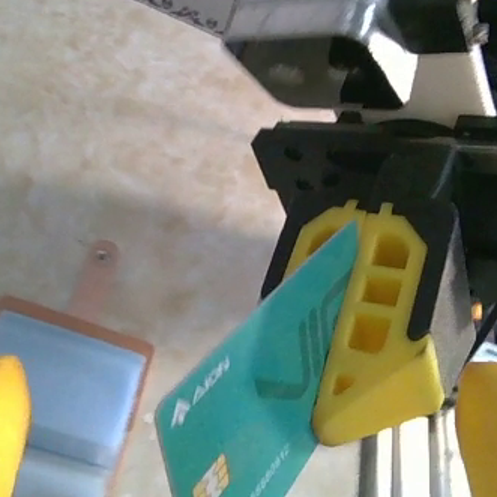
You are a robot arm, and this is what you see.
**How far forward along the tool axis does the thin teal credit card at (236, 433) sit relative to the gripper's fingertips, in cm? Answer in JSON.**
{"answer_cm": 1.9}

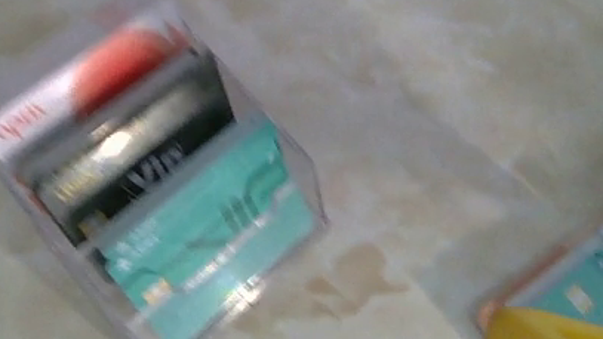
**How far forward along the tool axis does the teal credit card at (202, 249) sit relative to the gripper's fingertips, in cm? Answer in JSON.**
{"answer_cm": 12.2}

